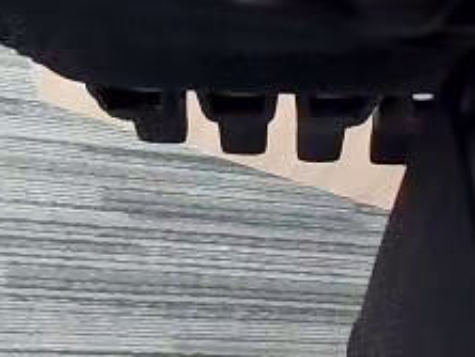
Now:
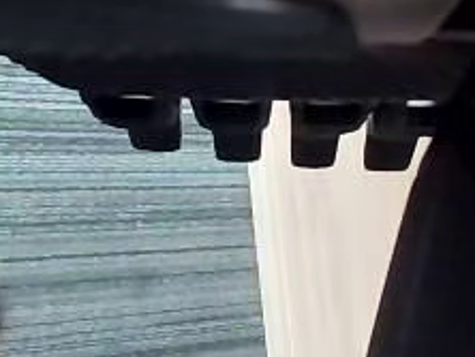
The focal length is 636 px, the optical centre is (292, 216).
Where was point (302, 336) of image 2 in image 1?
out of view
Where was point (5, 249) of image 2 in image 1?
out of view
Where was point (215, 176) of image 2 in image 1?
out of view
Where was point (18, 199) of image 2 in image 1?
out of view
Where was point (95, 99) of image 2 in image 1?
on the gripper
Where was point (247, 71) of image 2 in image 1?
on the gripper
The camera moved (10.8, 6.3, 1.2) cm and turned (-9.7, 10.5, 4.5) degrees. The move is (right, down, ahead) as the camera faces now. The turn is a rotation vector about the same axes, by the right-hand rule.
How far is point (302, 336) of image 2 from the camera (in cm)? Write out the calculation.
Same point in image 1: out of view, so can't triangulate
Depth ≈ 58.0 cm
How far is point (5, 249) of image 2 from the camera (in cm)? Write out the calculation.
Same point in image 1: out of view, so can't triangulate
Depth ≈ 56.0 cm
